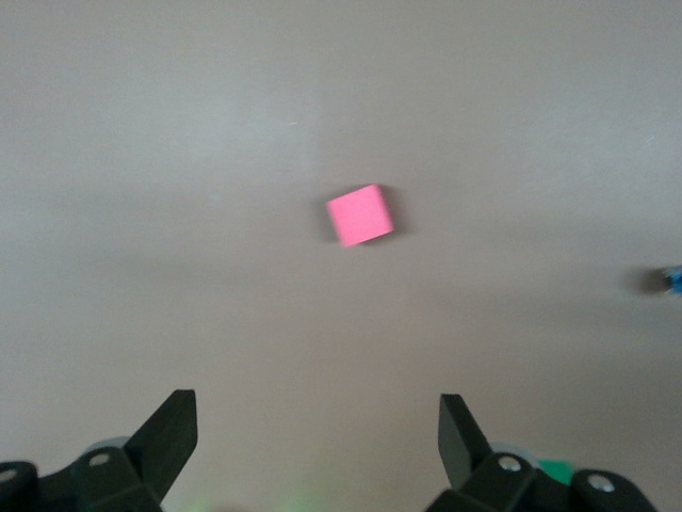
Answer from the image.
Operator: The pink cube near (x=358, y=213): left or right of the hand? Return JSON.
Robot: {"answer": "right"}
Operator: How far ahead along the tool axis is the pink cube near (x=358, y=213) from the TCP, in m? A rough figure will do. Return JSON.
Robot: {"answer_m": 0.34}
